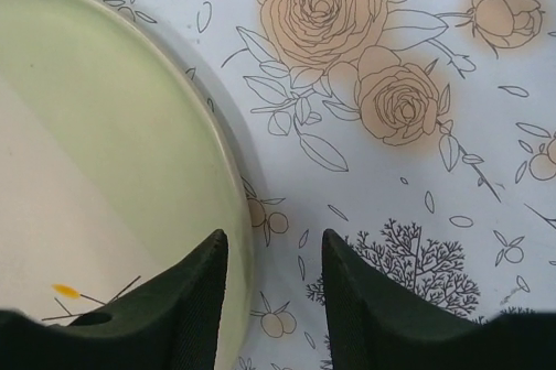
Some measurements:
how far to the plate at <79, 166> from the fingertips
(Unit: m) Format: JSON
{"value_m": 0.088}
